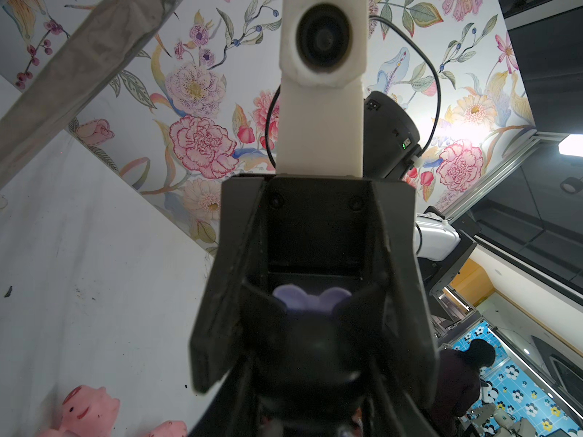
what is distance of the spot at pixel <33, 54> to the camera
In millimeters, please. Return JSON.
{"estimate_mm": 518}

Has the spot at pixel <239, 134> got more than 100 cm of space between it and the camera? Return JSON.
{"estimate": false}

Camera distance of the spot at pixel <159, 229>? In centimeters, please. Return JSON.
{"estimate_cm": 53.2}

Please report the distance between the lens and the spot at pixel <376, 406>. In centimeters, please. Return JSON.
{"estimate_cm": 7.2}

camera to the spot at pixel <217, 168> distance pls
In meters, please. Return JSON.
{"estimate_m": 0.633}

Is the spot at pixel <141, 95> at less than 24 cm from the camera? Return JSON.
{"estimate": false}

